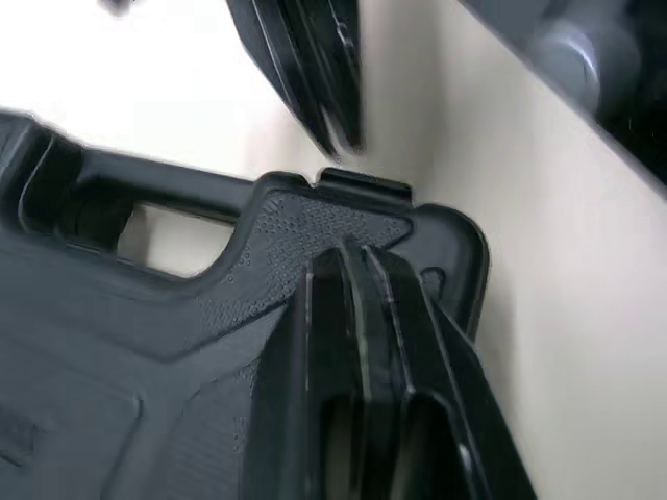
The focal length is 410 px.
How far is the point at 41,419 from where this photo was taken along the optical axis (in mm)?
106

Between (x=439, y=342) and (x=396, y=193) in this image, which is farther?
(x=396, y=193)

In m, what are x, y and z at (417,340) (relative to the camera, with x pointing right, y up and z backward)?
(0.013, -0.014, -0.062)

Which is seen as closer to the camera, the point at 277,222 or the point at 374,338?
the point at 374,338

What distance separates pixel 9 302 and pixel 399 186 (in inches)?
4.83

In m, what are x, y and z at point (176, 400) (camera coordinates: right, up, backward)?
(-0.039, -0.038, -0.101)

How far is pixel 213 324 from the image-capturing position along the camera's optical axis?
105 mm

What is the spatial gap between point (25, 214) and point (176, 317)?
0.260 ft

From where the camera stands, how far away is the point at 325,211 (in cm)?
11.1

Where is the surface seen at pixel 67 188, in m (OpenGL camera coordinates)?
(-0.100, 0.023, -0.152)

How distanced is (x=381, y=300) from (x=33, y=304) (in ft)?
0.365

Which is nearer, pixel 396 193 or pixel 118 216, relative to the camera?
pixel 396 193

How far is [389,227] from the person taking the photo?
0.350 feet

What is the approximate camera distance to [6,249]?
13.2 centimetres

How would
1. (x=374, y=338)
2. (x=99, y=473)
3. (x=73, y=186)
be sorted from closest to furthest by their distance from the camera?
1. (x=374, y=338)
2. (x=99, y=473)
3. (x=73, y=186)

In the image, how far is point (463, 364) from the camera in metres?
0.061

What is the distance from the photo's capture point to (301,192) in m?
0.115

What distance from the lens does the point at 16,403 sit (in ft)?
0.360

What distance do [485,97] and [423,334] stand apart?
0.129 m

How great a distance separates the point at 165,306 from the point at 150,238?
8.2 cm

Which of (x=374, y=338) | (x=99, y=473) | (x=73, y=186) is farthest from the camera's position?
(x=73, y=186)

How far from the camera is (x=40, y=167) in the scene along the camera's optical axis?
145 millimetres
